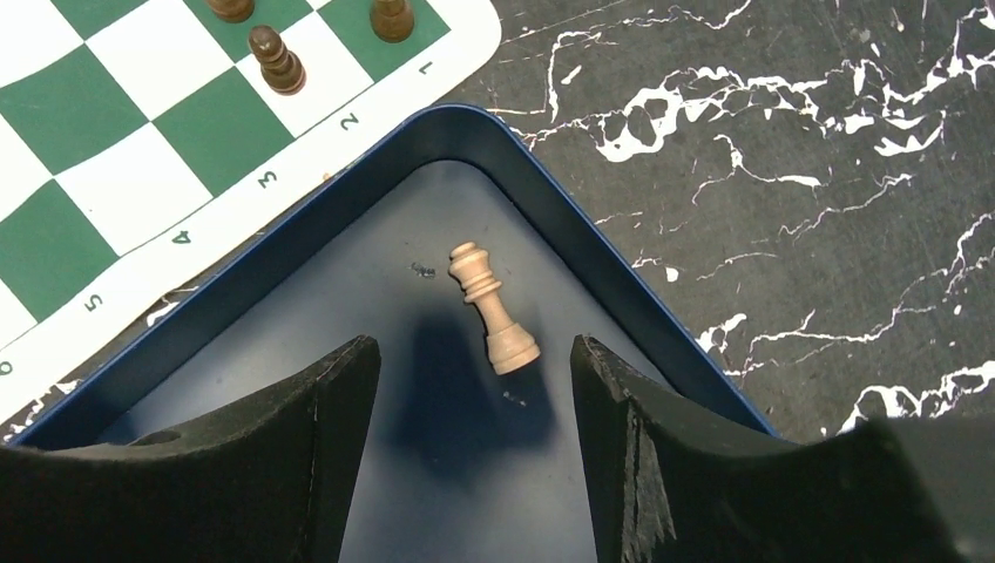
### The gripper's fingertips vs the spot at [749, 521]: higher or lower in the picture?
higher

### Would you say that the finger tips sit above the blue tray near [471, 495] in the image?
yes

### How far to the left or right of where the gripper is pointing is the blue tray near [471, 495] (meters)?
0.003 left

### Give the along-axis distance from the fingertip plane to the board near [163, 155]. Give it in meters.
0.074

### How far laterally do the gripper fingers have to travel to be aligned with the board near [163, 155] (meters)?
0.114 left

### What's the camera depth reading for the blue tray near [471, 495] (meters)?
0.190

